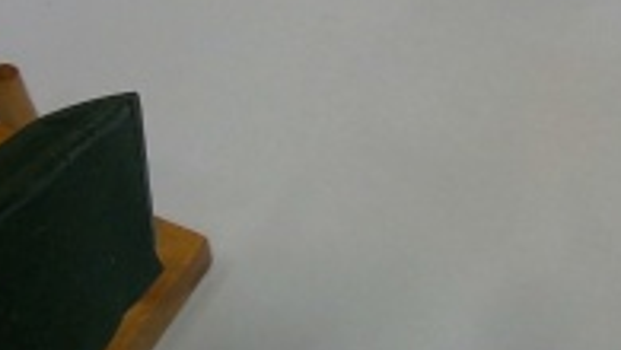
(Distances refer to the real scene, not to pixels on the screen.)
The distance from point (485, 265) to point (511, 36) is 125 mm.
Between point (179, 297) and point (189, 287), the distance is 5 mm.
The range from the camera to point (179, 297) is 227 mm.
Measured from the camera, point (304, 103) is 286 mm away.
Along the camera's viewing axis, point (555, 138) is 265 mm out.
Point (555, 138) and point (304, 103) are 103 mm apart.
